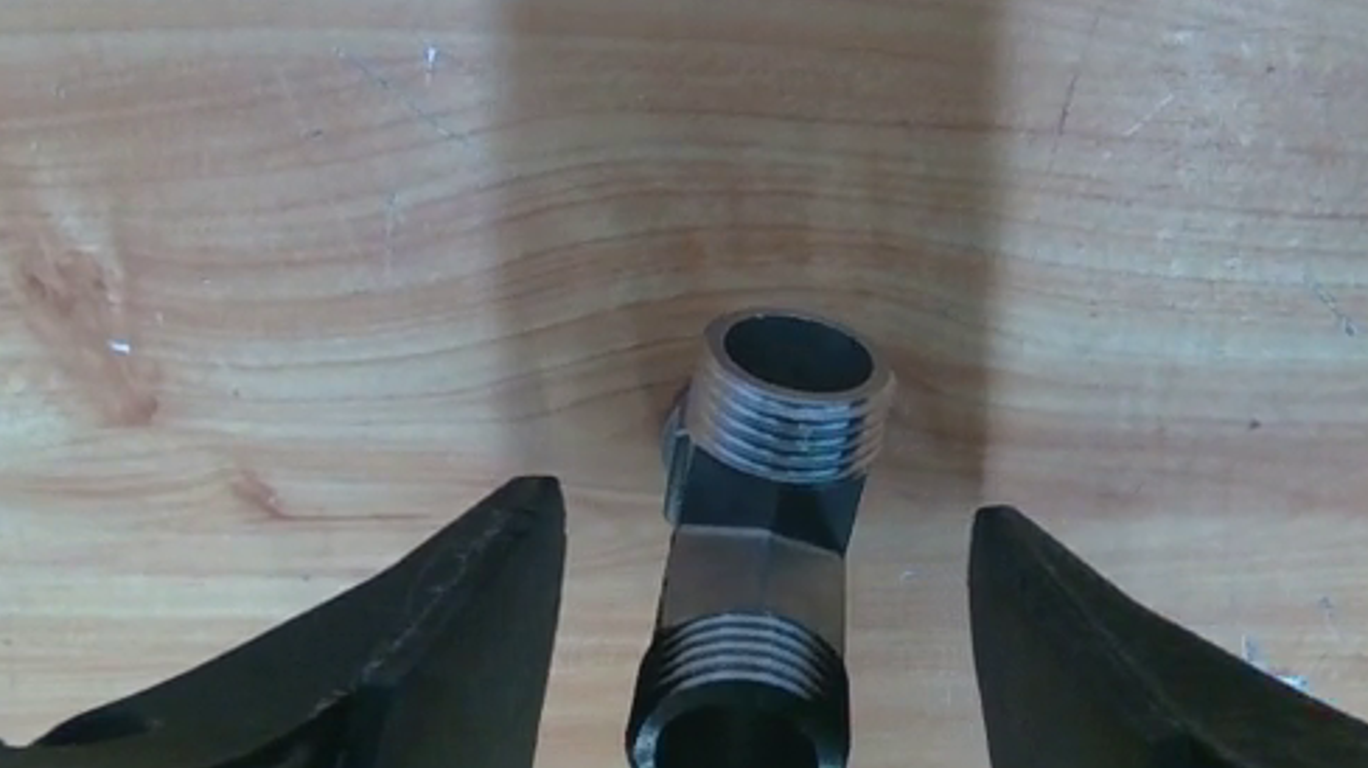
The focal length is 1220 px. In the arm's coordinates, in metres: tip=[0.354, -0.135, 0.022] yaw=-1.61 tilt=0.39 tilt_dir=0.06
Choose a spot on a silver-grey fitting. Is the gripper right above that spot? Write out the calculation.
Silver-grey fitting: pixel (735, 732)
Going straight down, the gripper lands at: (763, 524)
Offset right in the picture ≈ 0.001 m
Offset up in the picture ≈ 0.005 m, ignoring height (the point only appears below the landing spot because of the viewpoint)
Picture right, in the arm's axes = (cos(yaw), sin(yaw)) = (cos(-1.61), sin(-1.61)) = (-0.039, -0.999)
Picture up, in the arm's axes = (-sin(yaw), cos(yaw)) = (0.999, -0.039)
Move = offset right × picture right + offset up × picture up = 0.001 × (-0.039, -0.999) + 0.005 × (0.999, -0.039) = (0.005, -0.001) m
Target = tip + move = (0.354, -0.135) + (0.005, -0.001) = (0.359, -0.136) m
Length of the move = √(0.005² + (-0.001)²) = 0.005 m
Lined up (within 0.02 m)? 0.005 < 0.02, so yes
